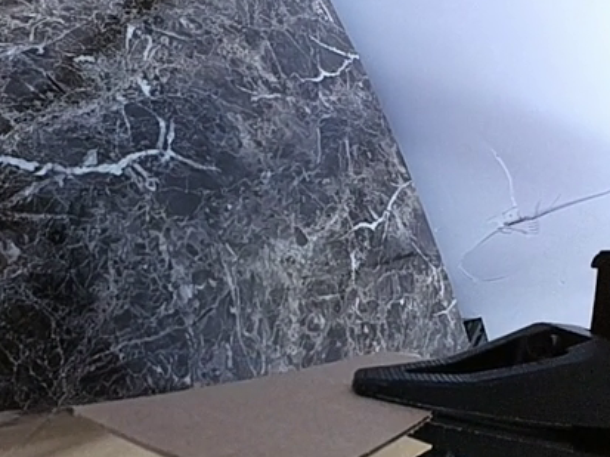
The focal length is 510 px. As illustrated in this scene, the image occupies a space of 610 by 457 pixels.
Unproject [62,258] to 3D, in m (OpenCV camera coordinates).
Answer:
(-0.120, 0.015, 0.233)

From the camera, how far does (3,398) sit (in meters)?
0.187

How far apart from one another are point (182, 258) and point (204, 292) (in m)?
0.025

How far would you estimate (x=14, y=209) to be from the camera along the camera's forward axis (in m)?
0.217

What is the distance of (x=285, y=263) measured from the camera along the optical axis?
381mm

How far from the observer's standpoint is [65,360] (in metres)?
0.218

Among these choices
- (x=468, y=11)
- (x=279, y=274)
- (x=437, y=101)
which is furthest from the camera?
(x=437, y=101)

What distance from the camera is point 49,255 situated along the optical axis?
22.7 centimetres

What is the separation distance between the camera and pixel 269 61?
0.452 metres

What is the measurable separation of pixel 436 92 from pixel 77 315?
0.587 metres

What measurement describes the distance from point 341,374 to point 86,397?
0.439ft

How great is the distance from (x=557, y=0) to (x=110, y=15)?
55.2 centimetres

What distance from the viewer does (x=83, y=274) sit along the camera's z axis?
0.790 feet

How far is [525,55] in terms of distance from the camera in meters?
0.607

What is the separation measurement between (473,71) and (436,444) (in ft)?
2.017

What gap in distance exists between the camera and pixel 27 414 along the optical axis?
19.3cm

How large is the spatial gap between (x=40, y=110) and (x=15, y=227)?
0.071 meters

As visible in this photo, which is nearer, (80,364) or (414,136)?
(80,364)

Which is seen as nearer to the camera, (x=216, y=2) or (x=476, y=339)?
(x=216, y=2)

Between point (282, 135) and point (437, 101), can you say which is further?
point (437, 101)

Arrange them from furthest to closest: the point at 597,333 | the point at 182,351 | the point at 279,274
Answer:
the point at 279,274 → the point at 182,351 → the point at 597,333

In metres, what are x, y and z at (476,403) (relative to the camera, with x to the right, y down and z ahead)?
(0.047, 0.046, 0.125)

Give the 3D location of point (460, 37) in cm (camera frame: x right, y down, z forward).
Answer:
(21.8, -25.7, 64.2)
